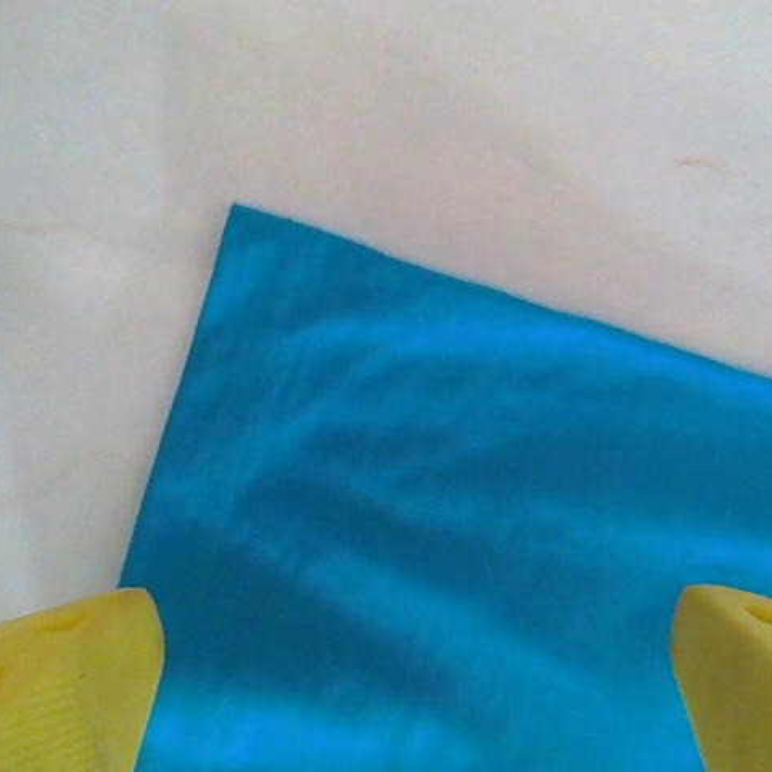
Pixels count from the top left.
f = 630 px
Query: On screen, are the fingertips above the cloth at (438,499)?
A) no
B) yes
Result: A
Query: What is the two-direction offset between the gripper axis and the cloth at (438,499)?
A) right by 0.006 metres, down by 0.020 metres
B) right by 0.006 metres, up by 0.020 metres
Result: A
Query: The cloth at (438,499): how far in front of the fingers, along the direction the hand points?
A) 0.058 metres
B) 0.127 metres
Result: A
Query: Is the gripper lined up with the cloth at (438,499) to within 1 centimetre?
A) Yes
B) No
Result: B
